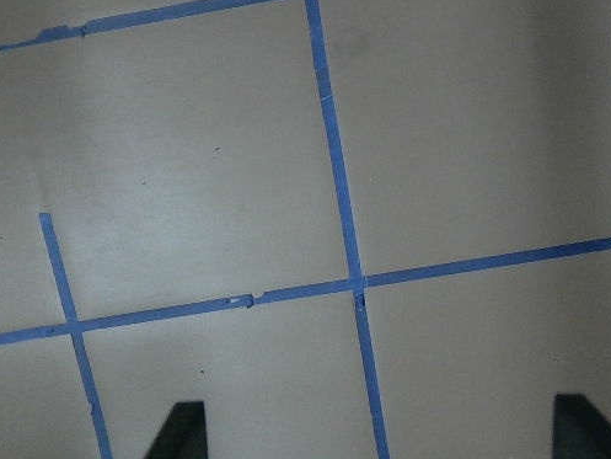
[request] Estimate how far from the lens the surface at (427, 119) is.
(1) 22.7 centimetres
(2) 11.6 centimetres
(3) 6.0 centimetres
(4) 44.1 centimetres
[reply] (4) 44.1 centimetres
[request] The surface at (594, 438) is less than 19 centimetres from camera, true?
(1) No
(2) Yes
[reply] (2) Yes
[request] From the viewpoint of this shot, is the surface at (390, 105) under 100 centimetres away?
(1) No
(2) Yes
[reply] (2) Yes
[request] Work out how far the surface at (275, 276) is from the camera's viewpoint.
(1) 22.4 centimetres
(2) 48.0 centimetres
(3) 10.5 centimetres
[reply] (2) 48.0 centimetres
[request] please estimate depth for the surface at (280, 212)
(1) 121.8 centimetres
(2) 75.4 centimetres
(3) 46.7 centimetres
[reply] (3) 46.7 centimetres
[request] Could you tell me how far apart the surface at (327, 228) and the surface at (594, 438) really are?
(1) 35.2 centimetres
(2) 56.2 centimetres
(3) 89.6 centimetres
[reply] (1) 35.2 centimetres
[request] Is it more than 30 centimetres from the camera to the surface at (327, 228)?
(1) No
(2) Yes
[reply] (2) Yes
[request] Range to the surface at (180, 383)?
(1) 50.8 centimetres
(2) 25.8 centimetres
[reply] (1) 50.8 centimetres
